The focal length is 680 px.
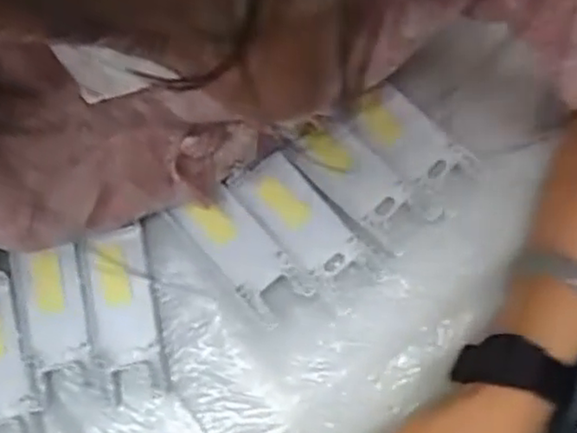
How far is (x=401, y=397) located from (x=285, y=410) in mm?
69

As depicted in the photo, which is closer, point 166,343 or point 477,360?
point 477,360

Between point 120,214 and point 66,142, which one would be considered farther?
point 120,214

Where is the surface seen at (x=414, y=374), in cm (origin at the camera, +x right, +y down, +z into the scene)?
(7.5, 9.3, 40.0)

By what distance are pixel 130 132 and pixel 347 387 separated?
190 mm

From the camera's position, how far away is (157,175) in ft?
1.217

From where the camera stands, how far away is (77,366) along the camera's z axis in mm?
394

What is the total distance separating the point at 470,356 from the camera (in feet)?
1.108

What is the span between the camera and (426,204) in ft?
1.367

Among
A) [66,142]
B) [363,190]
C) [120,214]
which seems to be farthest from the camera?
[363,190]

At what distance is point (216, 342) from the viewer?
394 mm

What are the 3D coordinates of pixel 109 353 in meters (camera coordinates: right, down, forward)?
(-0.104, 0.079, 0.394)

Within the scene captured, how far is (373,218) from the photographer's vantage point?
41.2cm

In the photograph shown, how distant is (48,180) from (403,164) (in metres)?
0.211

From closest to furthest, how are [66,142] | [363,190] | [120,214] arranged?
[66,142]
[120,214]
[363,190]

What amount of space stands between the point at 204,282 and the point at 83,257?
73 millimetres

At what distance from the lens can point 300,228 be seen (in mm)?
405

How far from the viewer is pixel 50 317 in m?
0.400

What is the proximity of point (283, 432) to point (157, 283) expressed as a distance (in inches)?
4.43

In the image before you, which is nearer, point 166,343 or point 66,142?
point 66,142

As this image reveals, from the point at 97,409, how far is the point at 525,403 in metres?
0.232

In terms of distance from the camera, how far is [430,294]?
0.409 meters

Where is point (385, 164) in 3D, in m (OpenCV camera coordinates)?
(0.060, -0.032, 0.418)
